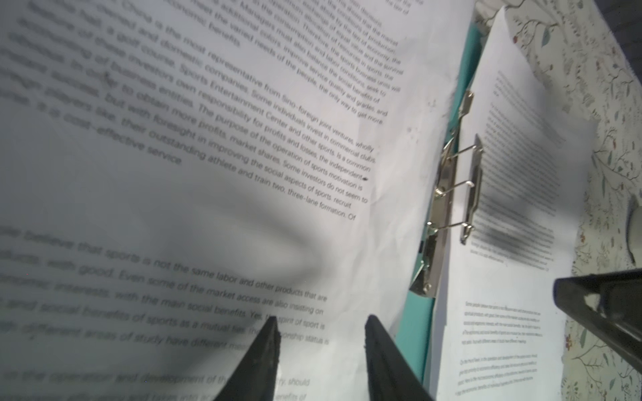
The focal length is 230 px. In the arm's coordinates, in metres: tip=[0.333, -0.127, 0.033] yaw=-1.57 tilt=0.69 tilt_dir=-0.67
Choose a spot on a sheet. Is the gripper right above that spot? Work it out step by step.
Sheet: at (221, 139)
Going straight down, the gripper lands at: (299, 311)
Error right in the image: about -0.038 m
Error up in the image: about 0.076 m
Image right, in the arm's axes = (cos(yaw), sin(yaw)) = (cos(-1.57), sin(-1.57)) = (0.001, -1.000)
Image up, in the arm's axes = (-sin(yaw), cos(yaw)) = (1.000, 0.001)
Move = error right * image right + error up * image up = -0.038 * (0.001, -1.000) + 0.076 * (1.000, 0.001) = (0.076, 0.038) m
Goal = tip + move = (0.333, -0.127) + (0.076, 0.038) = (0.409, -0.089) m
Distance to move = sqrt(0.076^2 + 0.038^2) = 0.085 m
Lined up (within 0.02 m)? 0.085 >= 0.02, so no
